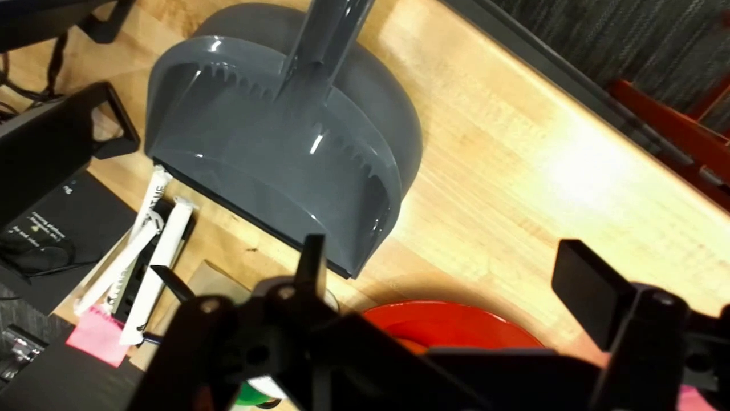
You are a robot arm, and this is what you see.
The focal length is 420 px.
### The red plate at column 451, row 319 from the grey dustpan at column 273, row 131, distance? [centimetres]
about 24.3 centimetres

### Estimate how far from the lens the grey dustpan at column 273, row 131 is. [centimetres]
about 35.6 centimetres

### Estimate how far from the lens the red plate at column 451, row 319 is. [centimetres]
about 40.7 centimetres

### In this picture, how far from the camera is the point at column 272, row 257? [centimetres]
about 43.9 centimetres

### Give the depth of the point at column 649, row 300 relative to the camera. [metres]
about 0.113 metres

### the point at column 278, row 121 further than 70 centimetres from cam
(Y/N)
N

